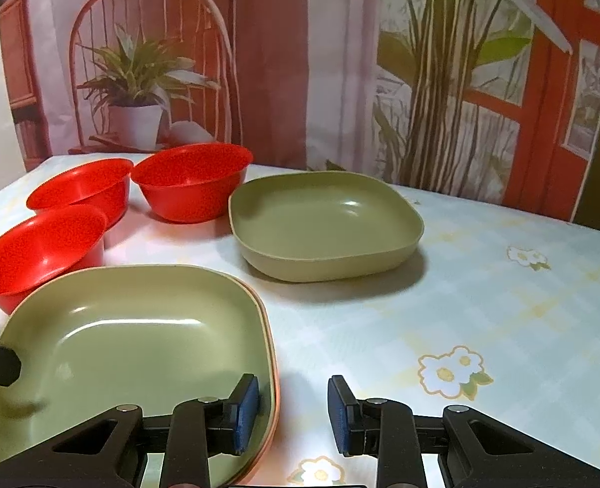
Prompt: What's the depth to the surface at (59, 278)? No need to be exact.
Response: Its depth is about 17 cm.

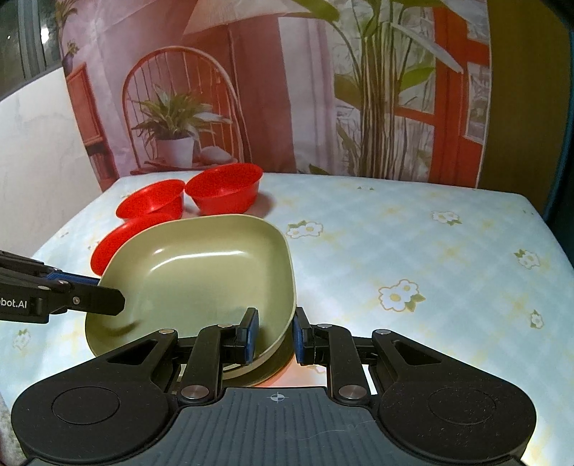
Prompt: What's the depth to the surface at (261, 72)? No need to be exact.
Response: Its depth is about 45 cm.

